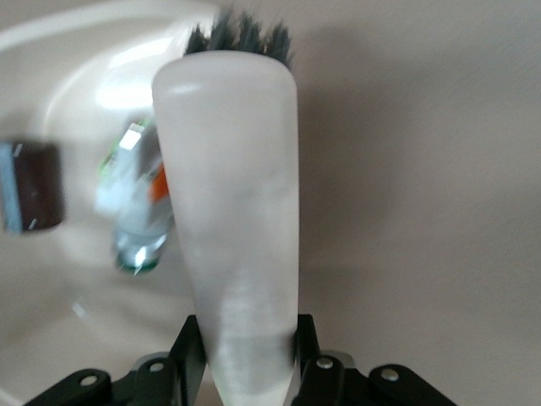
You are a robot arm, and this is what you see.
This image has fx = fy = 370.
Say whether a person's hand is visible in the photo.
No
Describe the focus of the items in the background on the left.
Blurry and out of focus
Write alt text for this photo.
A black robotic gripper holds a pale-handled brush with dark bristles above a white basin containing blurry items.
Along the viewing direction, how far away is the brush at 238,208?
Maybe 117 millimetres.
